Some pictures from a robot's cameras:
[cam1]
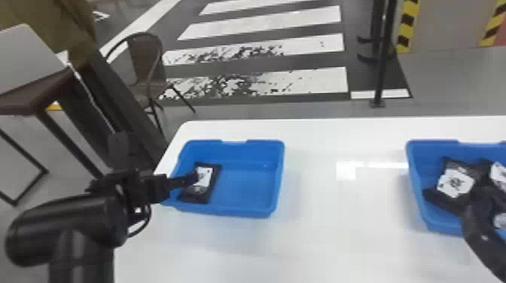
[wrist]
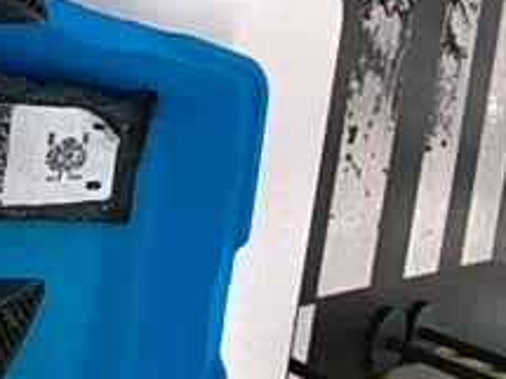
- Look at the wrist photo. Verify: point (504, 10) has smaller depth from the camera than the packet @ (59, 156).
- No
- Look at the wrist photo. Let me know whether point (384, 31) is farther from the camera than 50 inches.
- Yes
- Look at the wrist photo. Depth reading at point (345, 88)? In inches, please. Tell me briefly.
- Point (345, 88) sits about 74.1 inches away.
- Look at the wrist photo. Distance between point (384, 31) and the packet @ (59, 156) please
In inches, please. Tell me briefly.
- roughly 76.8 inches
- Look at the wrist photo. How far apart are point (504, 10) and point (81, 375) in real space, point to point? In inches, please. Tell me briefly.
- The distance is about 128.8 inches.
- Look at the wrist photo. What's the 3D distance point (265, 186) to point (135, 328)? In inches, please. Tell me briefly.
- Estimated: 6.5 inches.
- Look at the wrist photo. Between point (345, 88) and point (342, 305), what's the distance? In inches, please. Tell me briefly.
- I get 34.7 inches.
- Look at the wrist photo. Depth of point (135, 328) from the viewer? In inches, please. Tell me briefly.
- 14.3 inches from the camera.
